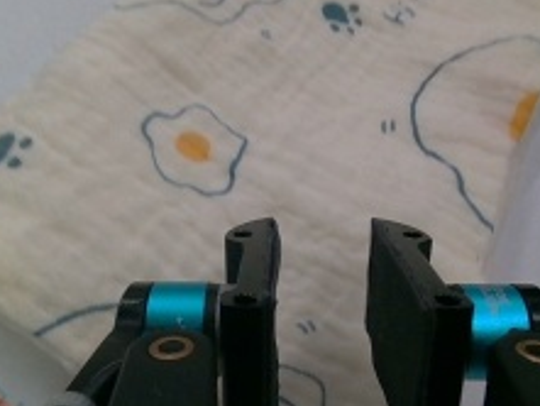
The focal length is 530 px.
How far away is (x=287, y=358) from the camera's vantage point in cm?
10.6

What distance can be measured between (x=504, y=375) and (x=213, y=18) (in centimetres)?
14.9

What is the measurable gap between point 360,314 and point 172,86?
8.9 cm

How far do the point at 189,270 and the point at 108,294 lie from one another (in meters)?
0.019

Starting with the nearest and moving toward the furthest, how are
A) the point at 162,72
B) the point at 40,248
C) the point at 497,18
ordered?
the point at 40,248
the point at 162,72
the point at 497,18

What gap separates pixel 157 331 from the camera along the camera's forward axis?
0.240 feet

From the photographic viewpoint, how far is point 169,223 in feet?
0.422

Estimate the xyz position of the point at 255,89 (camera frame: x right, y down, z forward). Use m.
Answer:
(-0.005, -0.036, 0.172)

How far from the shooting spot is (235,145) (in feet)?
0.518

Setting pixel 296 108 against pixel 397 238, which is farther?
pixel 296 108

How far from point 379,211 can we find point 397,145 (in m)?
0.031

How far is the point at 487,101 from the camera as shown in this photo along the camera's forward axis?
0.180 metres

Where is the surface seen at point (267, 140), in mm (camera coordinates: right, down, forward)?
(-1, -19, 162)

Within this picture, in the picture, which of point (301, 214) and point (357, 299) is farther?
point (301, 214)

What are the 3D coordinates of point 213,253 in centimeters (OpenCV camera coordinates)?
(-1.3, 1.2, 12.6)

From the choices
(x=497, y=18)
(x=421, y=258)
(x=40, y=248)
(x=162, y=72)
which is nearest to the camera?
(x=421, y=258)

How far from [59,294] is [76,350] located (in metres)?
0.014

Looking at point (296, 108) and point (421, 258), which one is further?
point (296, 108)

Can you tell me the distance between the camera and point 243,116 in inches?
6.51

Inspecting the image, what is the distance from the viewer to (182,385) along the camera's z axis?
6.2 centimetres

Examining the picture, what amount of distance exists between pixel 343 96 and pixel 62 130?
3.48 inches

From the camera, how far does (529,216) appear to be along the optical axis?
6.08 inches

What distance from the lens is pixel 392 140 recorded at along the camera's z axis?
0.168m
